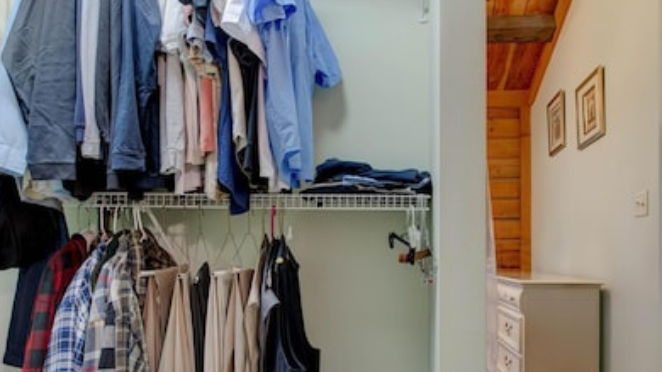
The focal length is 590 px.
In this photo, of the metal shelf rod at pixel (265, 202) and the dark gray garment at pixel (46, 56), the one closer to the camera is the dark gray garment.
